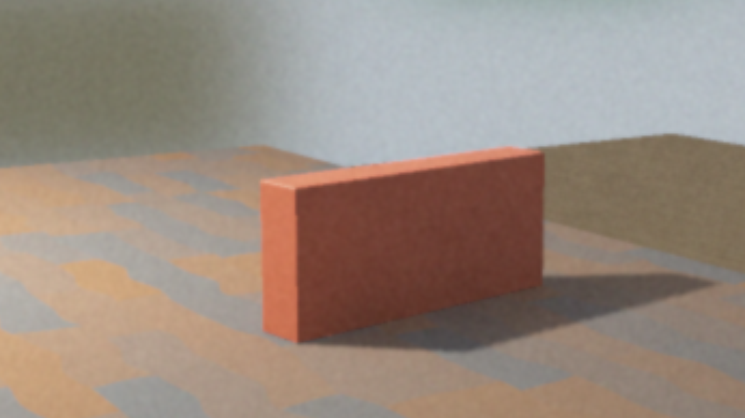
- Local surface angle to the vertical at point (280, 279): 0°
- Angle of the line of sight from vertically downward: 79°
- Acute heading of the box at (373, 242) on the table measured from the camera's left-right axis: 39°
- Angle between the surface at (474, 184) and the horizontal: 90°
